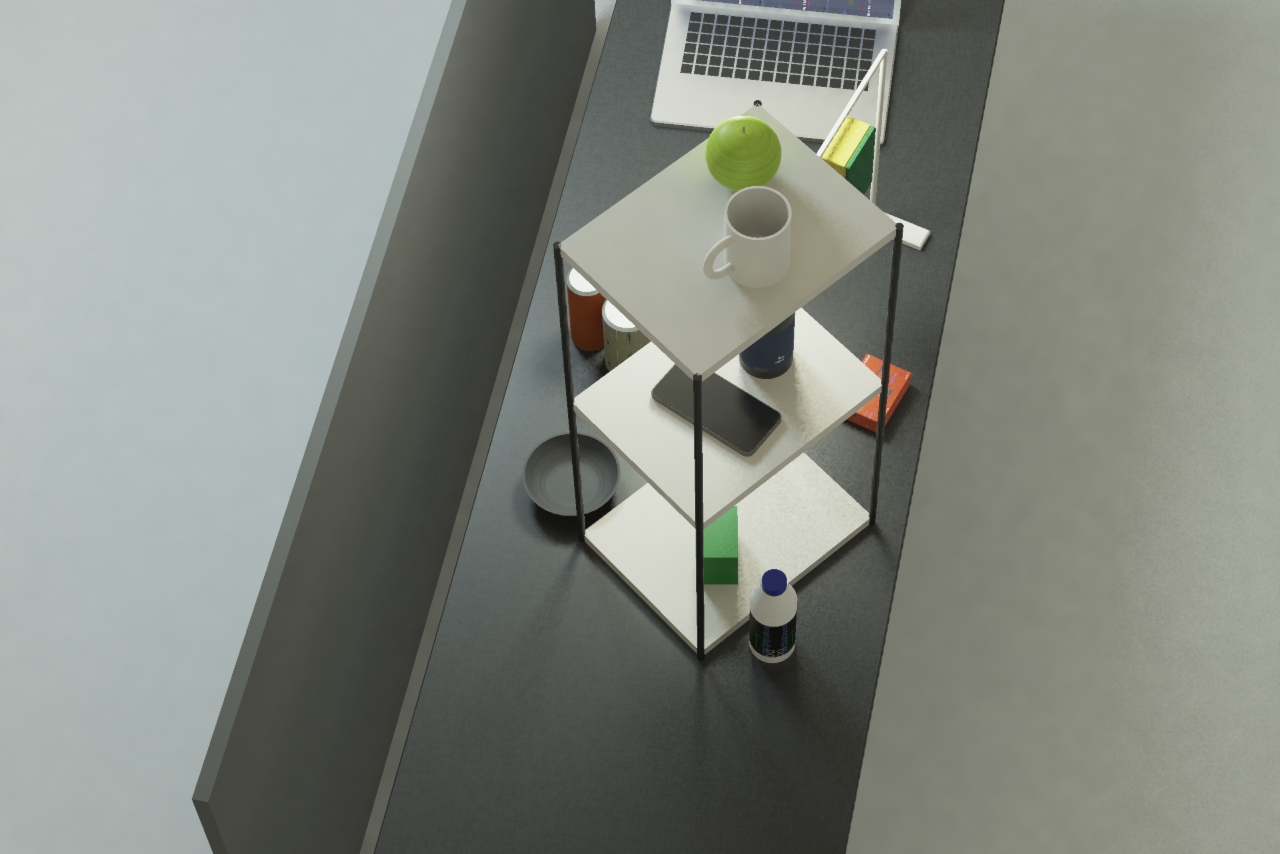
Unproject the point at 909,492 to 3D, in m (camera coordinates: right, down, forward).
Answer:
(0.342, 0.083, 3.461)

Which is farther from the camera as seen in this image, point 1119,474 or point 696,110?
point 1119,474

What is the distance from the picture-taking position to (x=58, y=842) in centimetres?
401.6

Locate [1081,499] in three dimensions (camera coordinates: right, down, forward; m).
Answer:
(0.692, 0.114, 4.283)

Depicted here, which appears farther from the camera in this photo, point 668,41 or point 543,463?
point 668,41

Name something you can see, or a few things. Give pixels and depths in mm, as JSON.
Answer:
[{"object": "bottle", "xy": [773, 618], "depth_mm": 3242}, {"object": "mug", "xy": [753, 238], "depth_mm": 2797}]

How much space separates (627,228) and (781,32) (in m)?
1.023

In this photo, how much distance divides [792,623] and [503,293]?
125.2 centimetres

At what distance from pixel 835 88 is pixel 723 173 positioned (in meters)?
0.945

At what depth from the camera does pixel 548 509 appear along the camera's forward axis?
11.238ft

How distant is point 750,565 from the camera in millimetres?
3393

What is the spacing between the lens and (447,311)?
3.972m

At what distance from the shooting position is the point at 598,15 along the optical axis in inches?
190.32

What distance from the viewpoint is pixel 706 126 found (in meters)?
3.768

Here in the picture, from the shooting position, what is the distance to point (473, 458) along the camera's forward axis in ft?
14.274

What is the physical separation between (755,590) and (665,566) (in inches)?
7.02

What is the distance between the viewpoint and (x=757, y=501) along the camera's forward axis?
11.291ft
